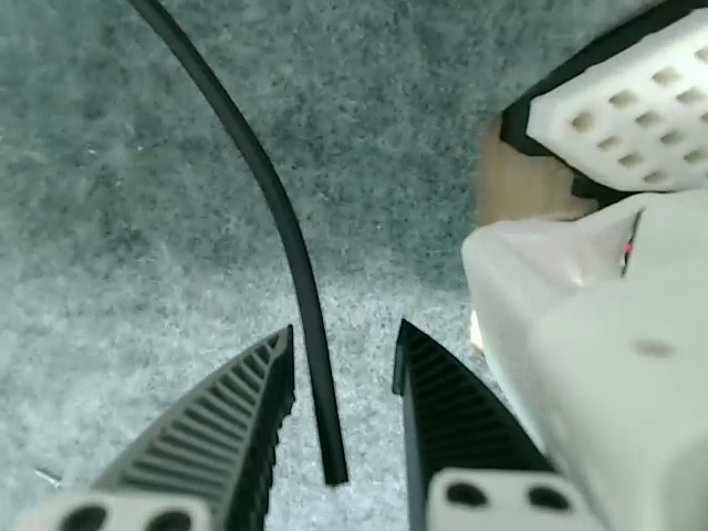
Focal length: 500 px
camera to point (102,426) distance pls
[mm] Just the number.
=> 149
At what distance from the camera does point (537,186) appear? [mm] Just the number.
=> 131
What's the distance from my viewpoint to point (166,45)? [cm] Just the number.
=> 11.6
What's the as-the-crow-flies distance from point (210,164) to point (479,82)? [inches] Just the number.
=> 2.8
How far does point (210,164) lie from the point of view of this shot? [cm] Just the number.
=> 12.7
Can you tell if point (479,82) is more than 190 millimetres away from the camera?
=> no
